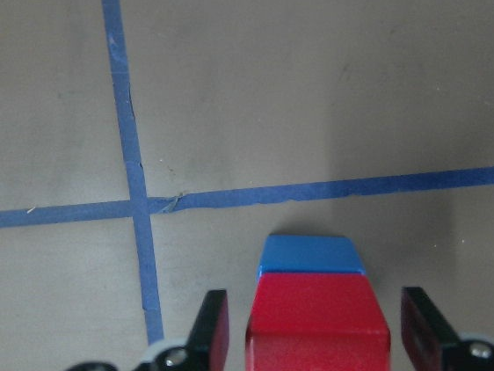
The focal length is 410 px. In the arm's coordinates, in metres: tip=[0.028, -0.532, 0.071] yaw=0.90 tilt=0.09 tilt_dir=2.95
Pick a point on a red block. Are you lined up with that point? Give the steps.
Red block: at (315, 322)
Spot straight below the gripper: (313, 307)
Gap right in the image ≈ 0.000 m
Gap up in the image ≈ 0.003 m
Image right, in the arm's axes = (cos(yaw), sin(yaw)) = (cos(0.90), sin(0.90)) = (0.622, 0.783)
Image up, in the arm's axes = (-sin(yaw), cos(yaw)) = (-0.783, 0.622)
Move = gap right × image right + gap up × image up = 0.000 × (0.622, 0.783) + 0.003 × (-0.783, 0.622) = (-0.002, 0.002) m
New position = tip + move = (0.028, -0.532) + (-0.002, 0.002) = (0.026, -0.530) m
Distance to move = √((-0.002)² + 0.002²) = 0.003 m
Lined up (within 0.02 m)? 0.003 < 0.02, so yes
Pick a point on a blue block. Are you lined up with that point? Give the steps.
Blue block: at (287, 252)
Spot straight below the gripper: (313, 307)
Gap right in the image ≈ -0.011 m
Gap up in the image ≈ 0.011 m
Image right, in the arm's axes = (cos(yaw), sin(yaw)) = (cos(0.90), sin(0.90)) = (0.622, 0.783)
Image up, in the arm's axes = (-sin(yaw), cos(yaw)) = (-0.783, 0.622)
Move = gap right × image right + gap up × image up = -0.011 × (0.622, 0.783) + 0.011 × (-0.783, 0.622) = (-0.015, -0.002) m
New position = tip + move = (0.028, -0.532) + (-0.015, -0.002) = (0.013, -0.534) m
Distance to move = √((-0.015)² + (-0.002)²) = 0.015 m
Lined up (within 0.02 m)? 0.015 < 0.02, so yes
